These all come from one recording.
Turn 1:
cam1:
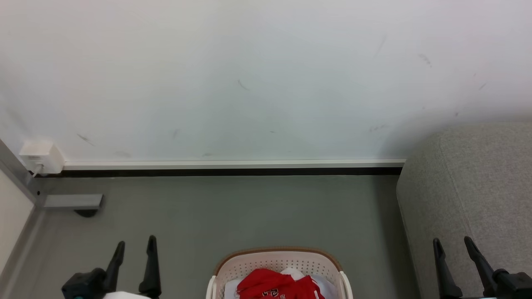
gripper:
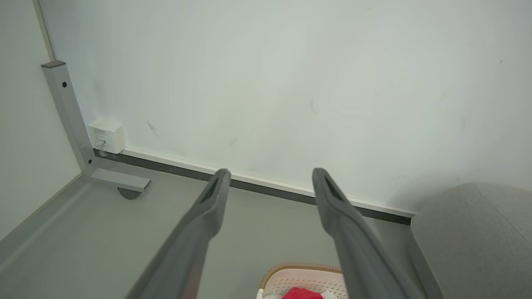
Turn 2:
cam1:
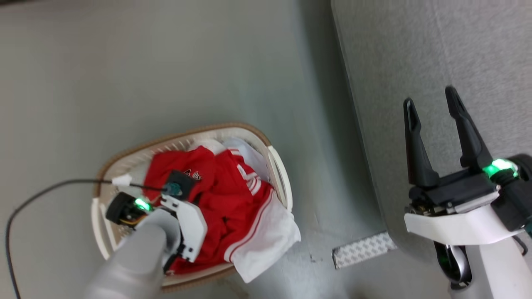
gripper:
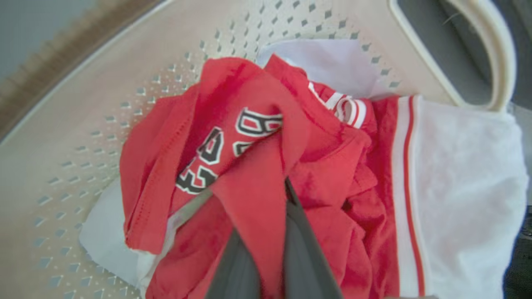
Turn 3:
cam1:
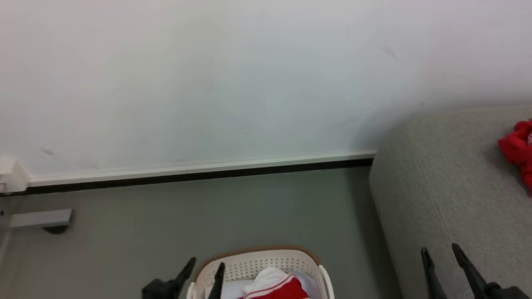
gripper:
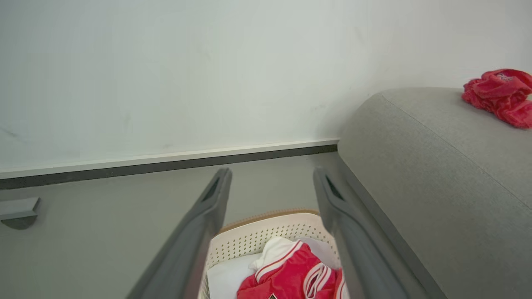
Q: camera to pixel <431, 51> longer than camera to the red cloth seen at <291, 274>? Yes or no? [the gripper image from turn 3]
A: Yes.
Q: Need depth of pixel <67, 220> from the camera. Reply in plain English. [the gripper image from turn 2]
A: I'd estimate 5.8 inches.
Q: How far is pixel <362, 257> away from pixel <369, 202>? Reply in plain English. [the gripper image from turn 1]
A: Around 31.5 inches.
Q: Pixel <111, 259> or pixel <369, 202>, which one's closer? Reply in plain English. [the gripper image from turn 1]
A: The closer one is pixel <111, 259>.
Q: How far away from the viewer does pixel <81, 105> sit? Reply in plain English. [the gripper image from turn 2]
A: That's 4.4 inches.
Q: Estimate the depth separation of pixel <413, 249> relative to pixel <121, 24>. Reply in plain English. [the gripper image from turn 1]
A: Pixel <413, 249> is farther by 4.8 inches.
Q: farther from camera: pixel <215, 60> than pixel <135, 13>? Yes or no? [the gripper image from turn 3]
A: Yes.
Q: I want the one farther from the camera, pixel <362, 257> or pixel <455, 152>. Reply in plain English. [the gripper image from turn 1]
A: Pixel <455, 152>, it's more distant.
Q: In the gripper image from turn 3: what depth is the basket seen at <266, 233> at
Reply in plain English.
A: The basket seen at <266, 233> sits about 18.0 inches away.
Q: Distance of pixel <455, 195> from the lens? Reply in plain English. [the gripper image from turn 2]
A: I'd say 5.2 inches.
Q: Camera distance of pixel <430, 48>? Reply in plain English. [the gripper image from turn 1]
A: Pixel <430, 48> sits about 18.3 inches away.
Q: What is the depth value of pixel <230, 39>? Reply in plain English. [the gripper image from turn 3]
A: 19.0 inches.
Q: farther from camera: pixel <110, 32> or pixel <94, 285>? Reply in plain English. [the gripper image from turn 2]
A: I'd go with pixel <94, 285>.
